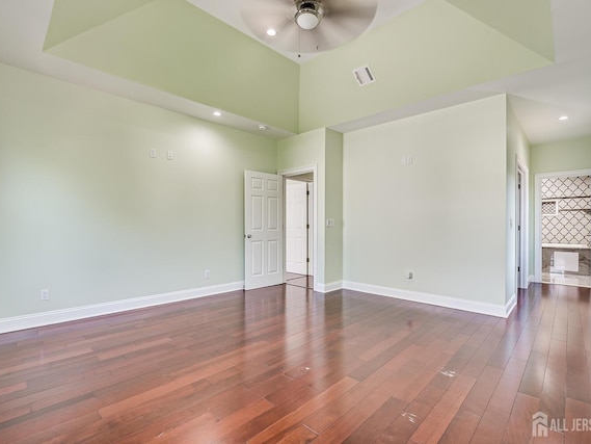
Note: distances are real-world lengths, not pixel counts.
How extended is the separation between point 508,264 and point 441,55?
268cm

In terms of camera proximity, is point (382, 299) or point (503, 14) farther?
point (382, 299)

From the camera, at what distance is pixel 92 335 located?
3238mm

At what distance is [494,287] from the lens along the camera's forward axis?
144 inches

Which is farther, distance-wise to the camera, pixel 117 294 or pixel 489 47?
pixel 117 294

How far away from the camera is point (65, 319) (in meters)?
3.64

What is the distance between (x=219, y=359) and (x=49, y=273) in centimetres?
236

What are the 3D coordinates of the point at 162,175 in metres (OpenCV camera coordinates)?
(-1.86, -0.66, 4.40)

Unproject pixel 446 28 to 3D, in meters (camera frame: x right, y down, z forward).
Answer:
(1.68, -2.15, 3.34)

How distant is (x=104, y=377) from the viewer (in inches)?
92.8

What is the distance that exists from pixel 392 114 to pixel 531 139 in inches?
120

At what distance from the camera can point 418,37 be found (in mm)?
3564

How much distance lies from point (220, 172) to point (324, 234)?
77.4 inches

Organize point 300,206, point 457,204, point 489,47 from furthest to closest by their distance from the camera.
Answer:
point 300,206
point 457,204
point 489,47

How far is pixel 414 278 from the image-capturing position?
14.5 ft

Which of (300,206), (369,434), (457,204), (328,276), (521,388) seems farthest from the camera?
(300,206)

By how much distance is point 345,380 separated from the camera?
7.27 ft

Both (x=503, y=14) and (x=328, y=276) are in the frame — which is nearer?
(x=503, y=14)

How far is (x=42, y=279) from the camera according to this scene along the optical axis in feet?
11.5

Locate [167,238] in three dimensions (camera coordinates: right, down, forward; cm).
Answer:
(-181, 24, 445)

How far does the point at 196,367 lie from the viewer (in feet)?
8.15

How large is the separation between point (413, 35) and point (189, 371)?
4.20m

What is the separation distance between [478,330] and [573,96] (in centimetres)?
308
